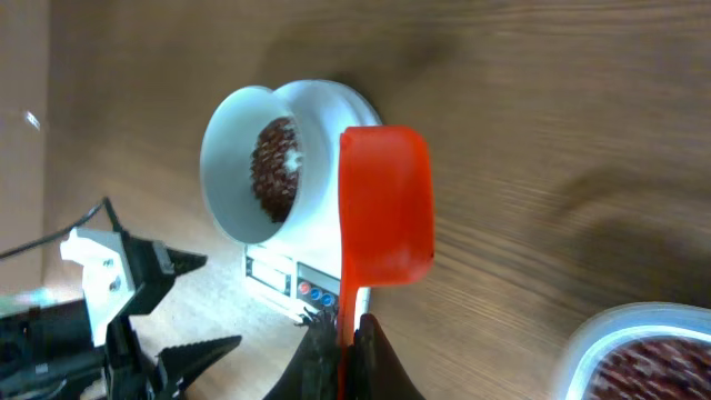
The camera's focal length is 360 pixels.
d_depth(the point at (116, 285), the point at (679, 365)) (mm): 78
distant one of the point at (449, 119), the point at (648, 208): point at (449, 119)
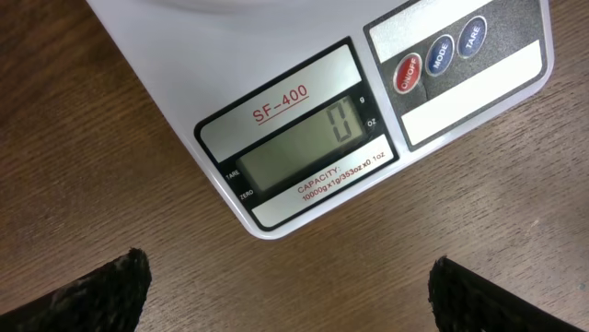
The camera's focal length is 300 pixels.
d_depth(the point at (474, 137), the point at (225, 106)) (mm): 39
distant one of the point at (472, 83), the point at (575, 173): point at (575, 173)
